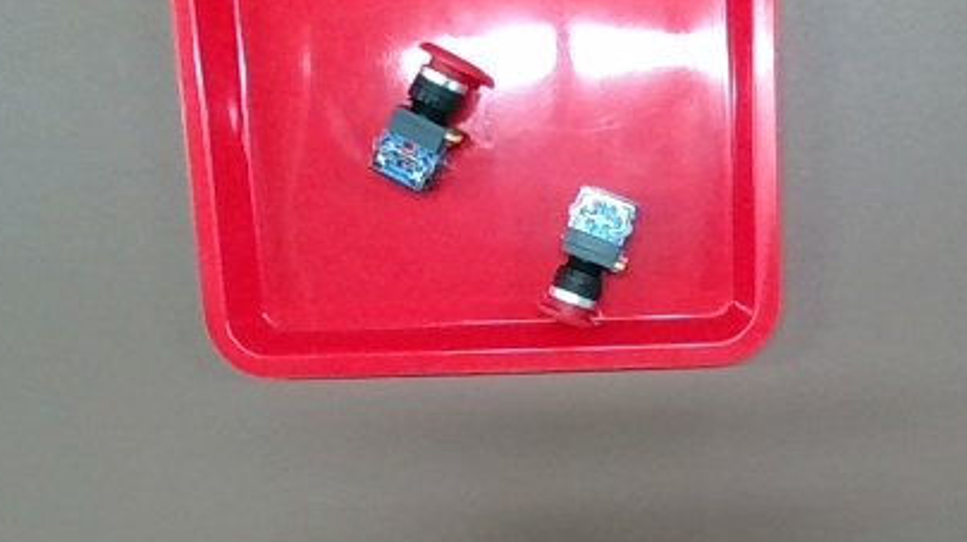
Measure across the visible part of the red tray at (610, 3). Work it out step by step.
Actual size ≈ 33.0 cm
Edge pixels: (187, 139), (774, 120)
Size in the image = √((774 - 187)² + (139 - 120)²) = 587 px
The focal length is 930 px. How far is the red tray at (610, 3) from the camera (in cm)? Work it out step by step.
Depth = focal length × actual size / size in the image = 930 × 33.0 / 587 = 52.3 cm
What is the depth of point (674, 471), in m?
0.573
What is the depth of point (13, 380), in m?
0.575
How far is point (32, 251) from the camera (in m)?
0.562
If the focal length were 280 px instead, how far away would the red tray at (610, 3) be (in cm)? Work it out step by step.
Depth = focal length × actual size / size in the image = 280 × 33.0 / 587 = 15.7 cm
